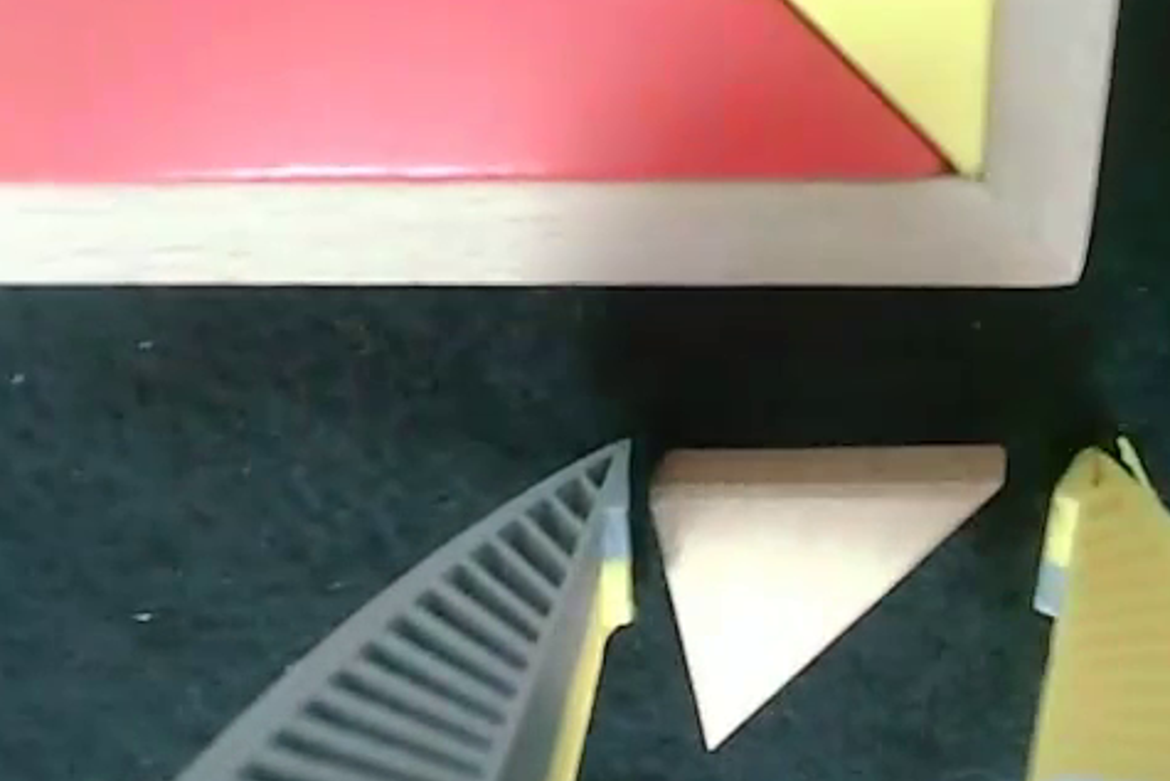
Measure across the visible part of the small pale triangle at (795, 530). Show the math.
True span ~ 2.3 cm
Edges: (722, 449), (866, 610)
Span in the image = sqrt((866 - 722)**2 + (610 - 449)**2) = 216 px
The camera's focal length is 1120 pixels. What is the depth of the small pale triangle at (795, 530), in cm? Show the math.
Depth = focal length * true span / span in the image = 1120 * 2.3 / 216 = 11.9 cm
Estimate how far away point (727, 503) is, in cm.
11.7
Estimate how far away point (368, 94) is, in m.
0.102
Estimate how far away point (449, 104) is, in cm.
10.1
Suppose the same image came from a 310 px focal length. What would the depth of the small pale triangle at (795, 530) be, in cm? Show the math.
Depth = focal length * true span / span in the image = 310 * 2.3 / 216 = 3.3 cm
